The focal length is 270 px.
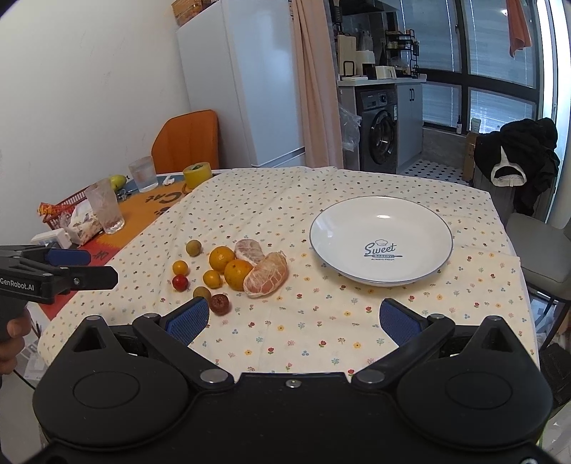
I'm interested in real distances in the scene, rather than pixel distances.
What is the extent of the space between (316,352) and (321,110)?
129.0cm

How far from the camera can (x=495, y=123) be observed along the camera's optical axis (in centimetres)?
188.6

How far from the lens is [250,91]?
1.03m

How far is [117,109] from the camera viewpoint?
3.425ft

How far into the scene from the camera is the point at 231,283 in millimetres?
341

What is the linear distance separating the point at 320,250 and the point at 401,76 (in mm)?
2441

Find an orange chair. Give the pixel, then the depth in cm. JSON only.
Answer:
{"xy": [187, 141], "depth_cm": 124.3}

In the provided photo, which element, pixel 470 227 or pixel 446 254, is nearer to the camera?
pixel 446 254

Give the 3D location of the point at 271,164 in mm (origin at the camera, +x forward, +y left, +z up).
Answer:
(1256, 114, 350)

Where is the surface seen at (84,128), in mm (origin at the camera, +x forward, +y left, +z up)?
(936, 1053, 542)

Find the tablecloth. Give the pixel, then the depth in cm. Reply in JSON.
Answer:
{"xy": [285, 199], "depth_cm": 54.8}

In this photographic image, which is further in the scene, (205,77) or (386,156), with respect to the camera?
(386,156)

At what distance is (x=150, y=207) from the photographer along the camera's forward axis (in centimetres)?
64.0

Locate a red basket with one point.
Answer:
(62, 211)

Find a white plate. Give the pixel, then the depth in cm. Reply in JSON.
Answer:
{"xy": [328, 246], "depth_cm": 38.7}

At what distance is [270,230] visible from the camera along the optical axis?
468 millimetres

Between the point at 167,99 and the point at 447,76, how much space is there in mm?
2528

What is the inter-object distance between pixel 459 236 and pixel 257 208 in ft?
1.26

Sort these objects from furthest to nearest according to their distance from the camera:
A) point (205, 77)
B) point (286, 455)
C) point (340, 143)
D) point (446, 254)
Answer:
point (340, 143), point (205, 77), point (446, 254), point (286, 455)

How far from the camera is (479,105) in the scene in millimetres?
1928

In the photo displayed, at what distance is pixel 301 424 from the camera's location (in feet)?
0.14
